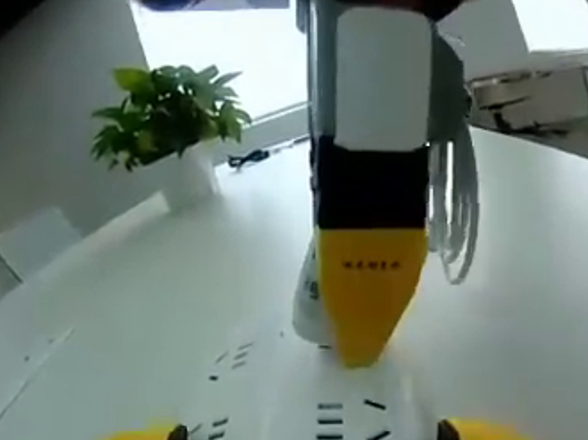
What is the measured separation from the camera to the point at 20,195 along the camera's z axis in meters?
2.52

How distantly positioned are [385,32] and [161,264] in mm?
434

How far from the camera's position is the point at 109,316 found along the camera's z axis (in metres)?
0.34

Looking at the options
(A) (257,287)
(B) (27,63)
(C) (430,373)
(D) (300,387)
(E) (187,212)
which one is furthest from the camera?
(B) (27,63)

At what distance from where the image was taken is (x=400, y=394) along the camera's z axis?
0.11 meters

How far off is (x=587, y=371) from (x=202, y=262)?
1.200ft

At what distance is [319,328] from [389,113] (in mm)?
77

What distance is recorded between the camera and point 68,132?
237.1 centimetres

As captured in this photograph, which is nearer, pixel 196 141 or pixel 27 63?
pixel 196 141

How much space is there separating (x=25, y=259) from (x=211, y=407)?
1.30 m

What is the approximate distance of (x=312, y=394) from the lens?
0.378 ft

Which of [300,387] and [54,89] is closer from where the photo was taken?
[300,387]

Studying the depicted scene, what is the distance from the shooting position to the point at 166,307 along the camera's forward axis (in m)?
0.31

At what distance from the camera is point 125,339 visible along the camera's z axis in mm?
277

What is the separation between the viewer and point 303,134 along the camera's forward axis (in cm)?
227.4

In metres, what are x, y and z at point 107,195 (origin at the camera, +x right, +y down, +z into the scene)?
(-1.358, -0.203, 2.505)

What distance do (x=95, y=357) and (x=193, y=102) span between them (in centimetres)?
63.8

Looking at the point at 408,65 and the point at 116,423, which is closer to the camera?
the point at 408,65

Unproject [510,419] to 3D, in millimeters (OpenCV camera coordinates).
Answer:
(78, 70, 104)

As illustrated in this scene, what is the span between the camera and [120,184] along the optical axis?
8.141 ft

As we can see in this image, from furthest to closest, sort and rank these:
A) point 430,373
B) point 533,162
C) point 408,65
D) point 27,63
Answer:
point 27,63 → point 533,162 → point 430,373 → point 408,65

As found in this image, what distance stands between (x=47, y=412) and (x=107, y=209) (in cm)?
263.7

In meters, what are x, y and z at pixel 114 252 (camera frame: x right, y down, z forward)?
(-0.344, 0.056, 0.661)
